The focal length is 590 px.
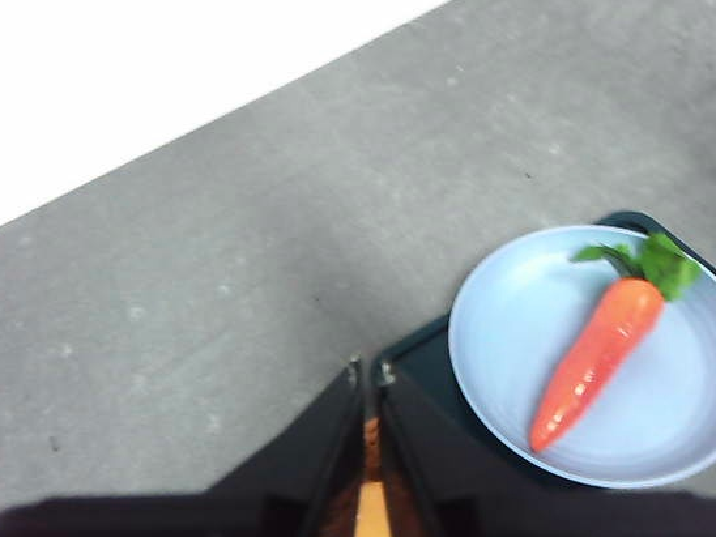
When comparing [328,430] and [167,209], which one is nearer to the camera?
[328,430]

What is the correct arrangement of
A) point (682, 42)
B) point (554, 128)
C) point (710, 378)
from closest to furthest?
1. point (710, 378)
2. point (554, 128)
3. point (682, 42)

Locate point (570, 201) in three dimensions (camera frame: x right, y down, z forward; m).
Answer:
(0.188, -0.059, 0.522)

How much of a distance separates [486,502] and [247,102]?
683 mm

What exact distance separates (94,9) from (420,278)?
384mm

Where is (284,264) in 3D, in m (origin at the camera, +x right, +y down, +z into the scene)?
(-0.067, -0.004, 0.543)

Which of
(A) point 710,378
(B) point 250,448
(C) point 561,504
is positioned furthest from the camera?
(B) point 250,448

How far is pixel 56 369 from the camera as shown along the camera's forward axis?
1.717 ft

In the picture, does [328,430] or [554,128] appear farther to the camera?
[554,128]

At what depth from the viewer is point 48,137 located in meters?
0.602

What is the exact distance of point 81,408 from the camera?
49.5 centimetres

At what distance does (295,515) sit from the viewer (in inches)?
2.67

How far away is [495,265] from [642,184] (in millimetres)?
165

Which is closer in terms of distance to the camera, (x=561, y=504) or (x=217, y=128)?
(x=561, y=504)

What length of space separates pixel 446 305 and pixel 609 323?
0.129 metres

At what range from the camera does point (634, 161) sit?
53.4cm

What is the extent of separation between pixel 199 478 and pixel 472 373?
214 millimetres

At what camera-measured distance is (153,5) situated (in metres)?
0.568

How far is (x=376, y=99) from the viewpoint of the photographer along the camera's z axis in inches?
25.71

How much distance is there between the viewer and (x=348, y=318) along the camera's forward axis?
49.6 centimetres

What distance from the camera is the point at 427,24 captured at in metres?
0.715

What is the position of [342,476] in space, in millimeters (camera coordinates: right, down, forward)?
(-2, 34, 98)

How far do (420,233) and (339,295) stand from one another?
94 mm
